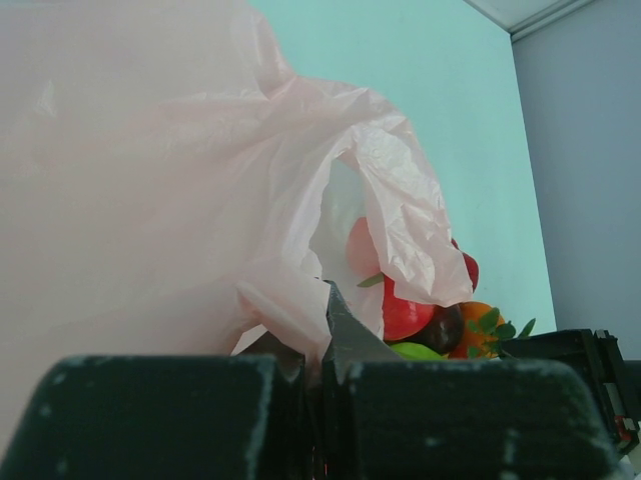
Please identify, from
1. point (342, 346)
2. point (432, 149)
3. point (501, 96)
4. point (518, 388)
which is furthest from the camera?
point (501, 96)

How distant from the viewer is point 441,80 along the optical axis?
0.615m

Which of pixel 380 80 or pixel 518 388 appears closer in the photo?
pixel 518 388

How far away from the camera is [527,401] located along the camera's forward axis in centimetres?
3.0

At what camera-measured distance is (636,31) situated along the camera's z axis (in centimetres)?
73.9

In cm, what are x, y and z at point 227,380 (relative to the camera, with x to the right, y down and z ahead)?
(-0.8, 1.2, 3.2)

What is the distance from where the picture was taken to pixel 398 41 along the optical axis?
21.66 inches

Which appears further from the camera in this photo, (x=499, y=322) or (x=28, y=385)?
(x=499, y=322)

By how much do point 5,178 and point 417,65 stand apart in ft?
1.732

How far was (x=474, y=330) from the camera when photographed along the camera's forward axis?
458mm

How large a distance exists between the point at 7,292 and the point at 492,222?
64.8 cm

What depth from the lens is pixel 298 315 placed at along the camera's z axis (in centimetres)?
10.3

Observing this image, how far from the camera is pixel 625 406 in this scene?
0.319 metres

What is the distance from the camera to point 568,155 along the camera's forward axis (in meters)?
0.825

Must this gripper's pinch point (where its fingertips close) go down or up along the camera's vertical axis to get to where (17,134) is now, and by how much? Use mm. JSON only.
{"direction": "up", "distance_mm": 83}

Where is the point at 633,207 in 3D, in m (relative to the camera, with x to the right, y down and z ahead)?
(0.614, -0.062, 0.745)

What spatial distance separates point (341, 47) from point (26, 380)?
445 mm

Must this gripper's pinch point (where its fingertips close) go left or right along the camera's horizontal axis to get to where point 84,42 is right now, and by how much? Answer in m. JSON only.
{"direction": "left", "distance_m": 0.162}

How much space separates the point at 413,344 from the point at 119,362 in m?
0.398

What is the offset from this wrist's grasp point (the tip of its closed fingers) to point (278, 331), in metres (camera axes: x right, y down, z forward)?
(-0.009, 0.005, -0.056)

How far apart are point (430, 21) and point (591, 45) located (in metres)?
0.423

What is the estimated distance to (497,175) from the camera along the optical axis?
0.699m

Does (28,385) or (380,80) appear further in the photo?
(380,80)

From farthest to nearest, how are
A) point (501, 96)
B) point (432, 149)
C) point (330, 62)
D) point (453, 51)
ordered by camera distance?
point (501, 96) > point (453, 51) > point (432, 149) > point (330, 62)

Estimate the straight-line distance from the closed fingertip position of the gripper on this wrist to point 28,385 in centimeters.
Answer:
21.7

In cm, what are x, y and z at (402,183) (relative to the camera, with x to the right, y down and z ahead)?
(5.0, -3.5, 24.2)

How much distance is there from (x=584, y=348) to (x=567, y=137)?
2.103 feet
